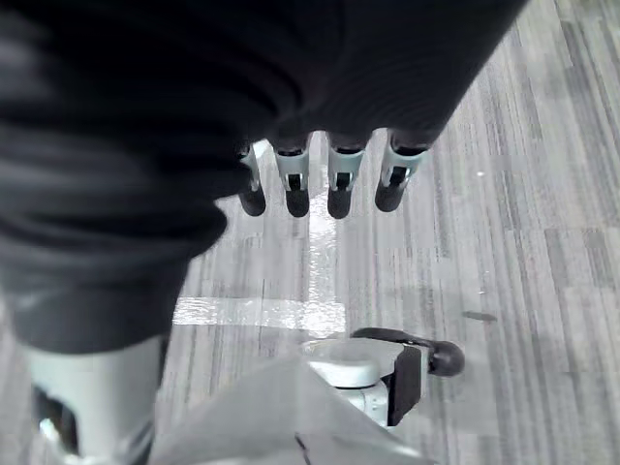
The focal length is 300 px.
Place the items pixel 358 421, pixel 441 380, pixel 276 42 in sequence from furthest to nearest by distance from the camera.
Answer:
pixel 441 380
pixel 358 421
pixel 276 42

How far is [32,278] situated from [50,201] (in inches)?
0.76

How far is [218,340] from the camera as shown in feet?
2.081

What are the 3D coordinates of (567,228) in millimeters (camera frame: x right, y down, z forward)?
(505, -34, 565)

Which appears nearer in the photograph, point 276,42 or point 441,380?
point 276,42

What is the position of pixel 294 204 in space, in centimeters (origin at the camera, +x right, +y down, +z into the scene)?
(0.0, -2.5, 18.4)

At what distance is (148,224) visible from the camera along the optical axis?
67 mm

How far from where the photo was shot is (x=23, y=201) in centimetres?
6.5

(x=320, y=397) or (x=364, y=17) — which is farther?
(x=320, y=397)

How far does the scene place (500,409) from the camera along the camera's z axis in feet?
1.721

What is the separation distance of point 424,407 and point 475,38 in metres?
0.611

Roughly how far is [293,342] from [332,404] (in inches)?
17.09

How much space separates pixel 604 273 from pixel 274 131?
2.395 ft

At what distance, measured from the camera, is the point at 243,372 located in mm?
611

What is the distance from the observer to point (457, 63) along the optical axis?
0.259ft

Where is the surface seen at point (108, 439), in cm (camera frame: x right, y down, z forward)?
(-5.1, 5.3, 8.4)

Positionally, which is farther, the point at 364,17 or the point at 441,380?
the point at 441,380

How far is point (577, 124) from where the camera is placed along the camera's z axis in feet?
1.968

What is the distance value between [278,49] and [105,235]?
52 millimetres

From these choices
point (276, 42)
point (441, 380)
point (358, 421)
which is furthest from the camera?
point (441, 380)

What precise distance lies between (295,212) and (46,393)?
14.5 cm

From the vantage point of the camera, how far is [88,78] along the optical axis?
51 mm

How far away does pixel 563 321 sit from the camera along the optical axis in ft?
1.762
